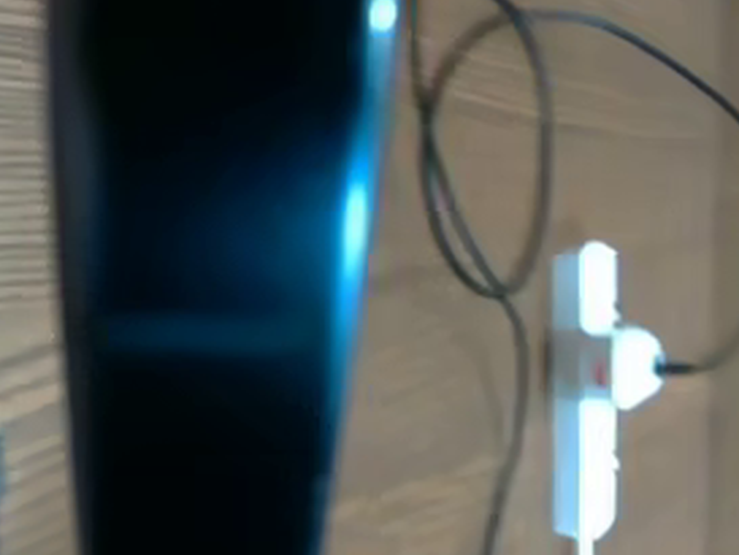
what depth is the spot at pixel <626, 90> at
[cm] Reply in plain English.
Seen from the camera, the spot at pixel <626, 90> lies at a depth of 75.6 centimeters.
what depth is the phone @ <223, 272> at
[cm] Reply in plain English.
Seen from the camera, the phone @ <223, 272> lies at a depth of 4.4 centimeters.
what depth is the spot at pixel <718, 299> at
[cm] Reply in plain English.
Seen from the camera, the spot at pixel <718, 299> lies at a depth of 97.7 centimeters.
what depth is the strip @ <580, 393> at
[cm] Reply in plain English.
Seen from the camera, the strip @ <580, 393> lies at a depth of 62.3 centimeters.
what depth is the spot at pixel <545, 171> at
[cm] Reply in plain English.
Seen from the camera, the spot at pixel <545, 171> lies at a depth of 63.3 centimeters.
